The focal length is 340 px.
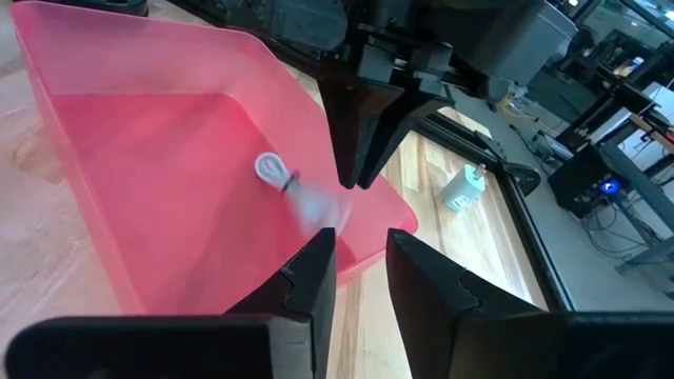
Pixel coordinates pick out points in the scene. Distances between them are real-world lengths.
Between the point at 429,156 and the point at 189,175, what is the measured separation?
1.101ft

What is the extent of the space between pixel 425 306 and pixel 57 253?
20.8cm

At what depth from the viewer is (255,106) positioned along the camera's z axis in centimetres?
35.1

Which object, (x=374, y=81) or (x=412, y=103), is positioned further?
(x=412, y=103)

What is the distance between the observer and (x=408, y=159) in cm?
45.5

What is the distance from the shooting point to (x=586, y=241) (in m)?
2.618

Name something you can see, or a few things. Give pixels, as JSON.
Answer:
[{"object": "looped whitish cord", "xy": [290, 187]}]

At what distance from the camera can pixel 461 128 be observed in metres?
0.567

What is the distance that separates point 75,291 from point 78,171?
0.066 meters

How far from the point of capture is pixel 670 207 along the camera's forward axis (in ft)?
8.011

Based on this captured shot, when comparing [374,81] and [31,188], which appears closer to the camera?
[374,81]

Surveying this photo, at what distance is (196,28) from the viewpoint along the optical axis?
0.298 m

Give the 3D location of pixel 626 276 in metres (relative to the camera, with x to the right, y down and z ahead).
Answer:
(2.141, 0.644, 2.492)

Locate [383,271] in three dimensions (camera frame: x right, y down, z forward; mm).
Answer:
(43, 71, 295)

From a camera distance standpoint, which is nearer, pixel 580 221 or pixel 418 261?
pixel 418 261

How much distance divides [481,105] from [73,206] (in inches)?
158.59

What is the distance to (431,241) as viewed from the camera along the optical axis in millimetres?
355

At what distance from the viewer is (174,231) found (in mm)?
230
